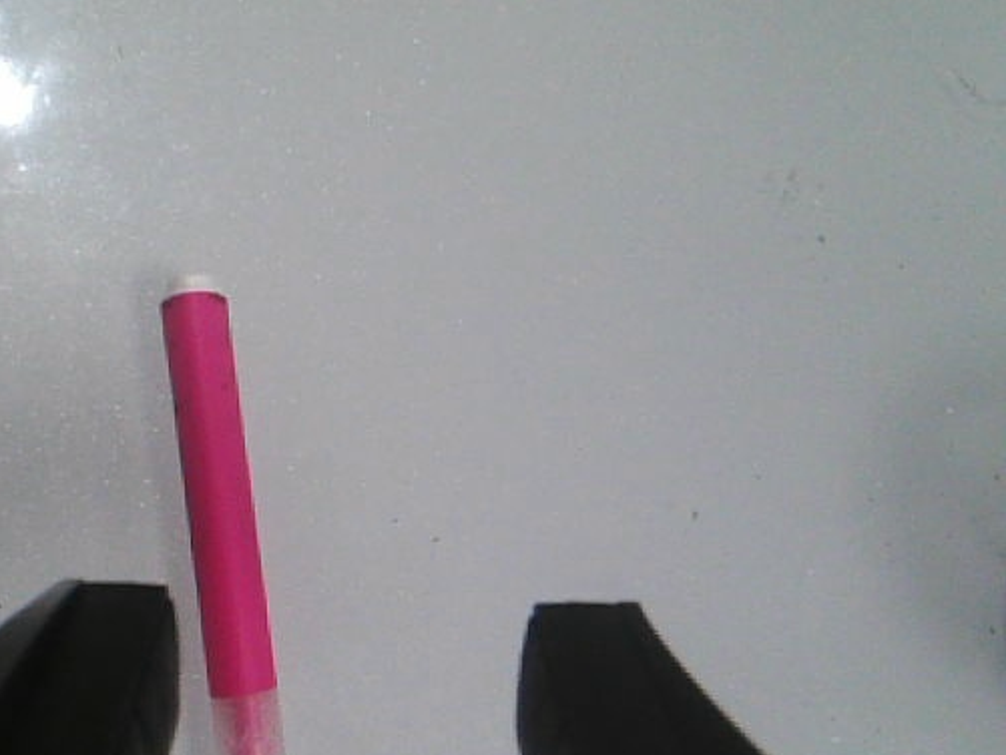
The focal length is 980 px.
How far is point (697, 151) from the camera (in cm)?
28.3
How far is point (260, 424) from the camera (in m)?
0.244
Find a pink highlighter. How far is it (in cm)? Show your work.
Pixel: (197, 334)
Edge pixels: (194, 576), (260, 568)
Span in pixels = sqrt((260 - 194)**2 + (576 - 568)**2) = 66 px
Real span ~ 1.5 cm
Depth = focal length * real span / span in pixels = 980 * 1.5 / 66 = 22.3 cm
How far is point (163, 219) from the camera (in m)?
0.247
